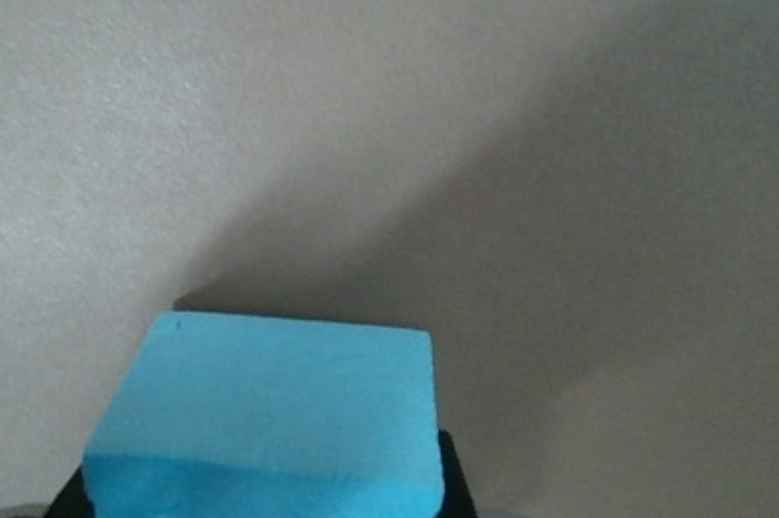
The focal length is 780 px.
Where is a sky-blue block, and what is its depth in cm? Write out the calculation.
Position in the image: (263, 471)
Edge pixels: (89, 491), (441, 491)
Size in pixels = 441 - 89 = 352 px
Actual size ~ 5.7 cm
Distance from the camera = focal length * actual size / size in pixels = 780 * 5.7 / 352 = 12.6 cm
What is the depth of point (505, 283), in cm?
17.3
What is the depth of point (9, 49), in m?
0.169
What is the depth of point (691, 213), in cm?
16.7
